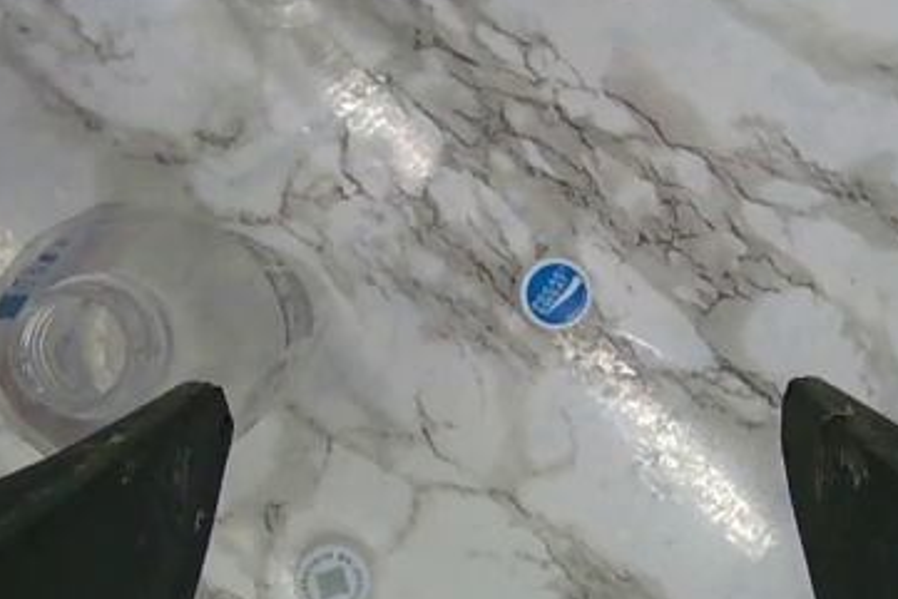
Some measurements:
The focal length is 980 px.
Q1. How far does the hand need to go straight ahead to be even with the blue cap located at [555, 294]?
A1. 6.7 in.

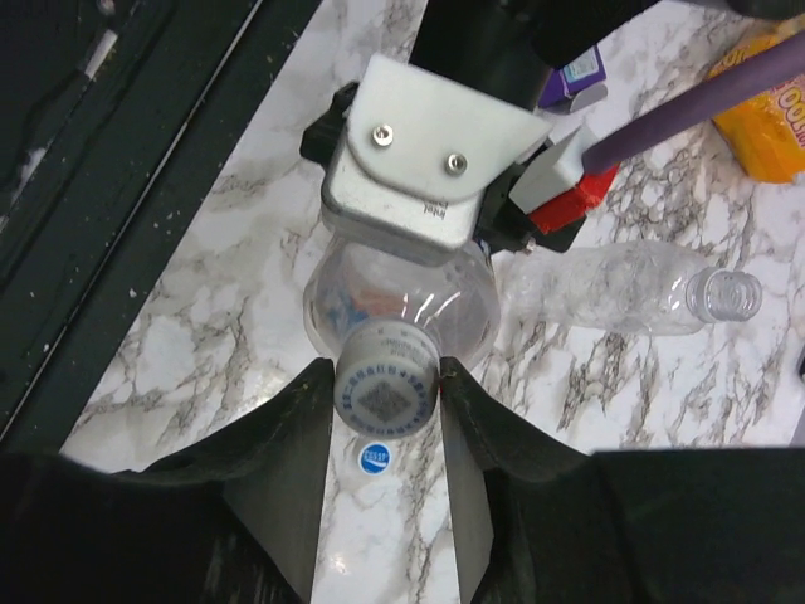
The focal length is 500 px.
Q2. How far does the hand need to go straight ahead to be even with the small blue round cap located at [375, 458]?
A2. 3.2 in.

